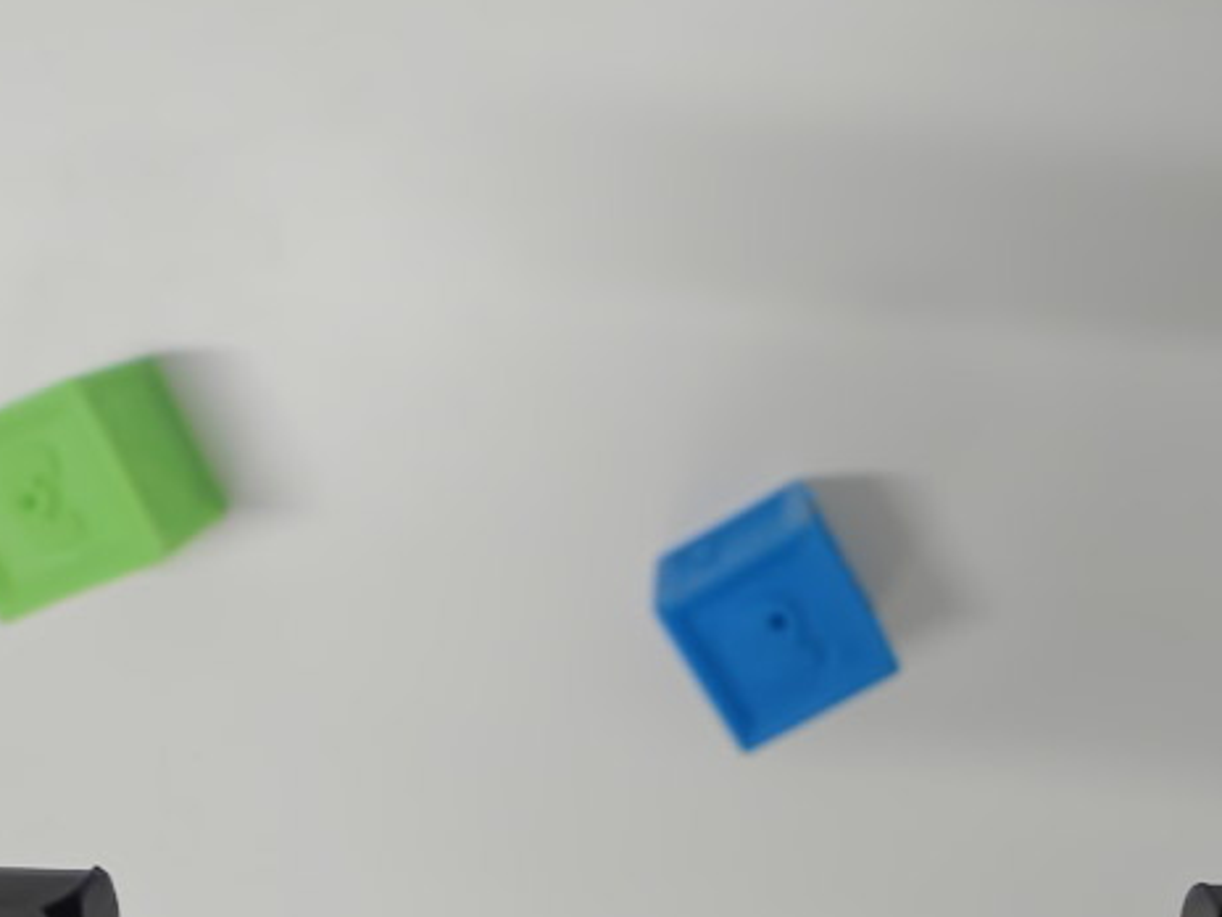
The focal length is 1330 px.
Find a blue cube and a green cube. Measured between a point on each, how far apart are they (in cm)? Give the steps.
Blue cube: pixel (775, 615), depth ≈ 38.6 cm
Green cube: pixel (69, 486), depth ≈ 37.6 cm
Gap across the image ≈ 20.2 cm
Depth gap = 38.6 - 37.6 = 1.0 cm
Straight-line distance = √(gap across the image² + depth gap²) = √(20.2² + 1.0²) = 20.2 cm
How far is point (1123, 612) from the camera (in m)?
0.43
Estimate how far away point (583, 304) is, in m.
0.41
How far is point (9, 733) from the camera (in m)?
0.45
